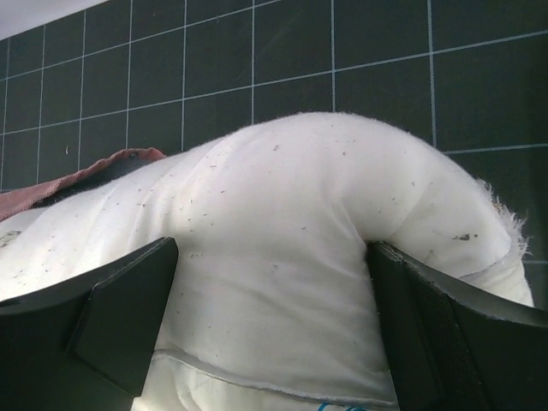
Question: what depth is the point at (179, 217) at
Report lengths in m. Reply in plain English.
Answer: 0.141 m, roughly.

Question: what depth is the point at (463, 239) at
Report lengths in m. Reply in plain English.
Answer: 0.118 m, roughly.

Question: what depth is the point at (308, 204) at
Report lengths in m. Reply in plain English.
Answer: 0.126 m, roughly.

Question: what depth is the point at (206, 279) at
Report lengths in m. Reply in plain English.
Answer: 0.134 m, roughly.

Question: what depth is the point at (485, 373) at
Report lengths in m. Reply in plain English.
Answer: 0.066 m, roughly.

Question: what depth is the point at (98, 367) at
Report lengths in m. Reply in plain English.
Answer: 0.085 m, roughly.

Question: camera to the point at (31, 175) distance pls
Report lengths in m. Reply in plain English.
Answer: About 0.589 m from the camera.

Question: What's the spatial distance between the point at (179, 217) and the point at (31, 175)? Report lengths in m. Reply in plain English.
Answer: Best guess: 0.599 m.

